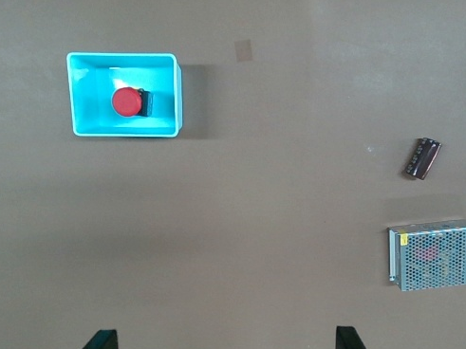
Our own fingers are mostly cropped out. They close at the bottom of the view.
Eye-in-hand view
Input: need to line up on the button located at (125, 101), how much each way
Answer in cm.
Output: left: 15.7 centimetres, up: 16.1 centimetres
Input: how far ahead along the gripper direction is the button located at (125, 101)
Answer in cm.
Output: about 33.3 centimetres
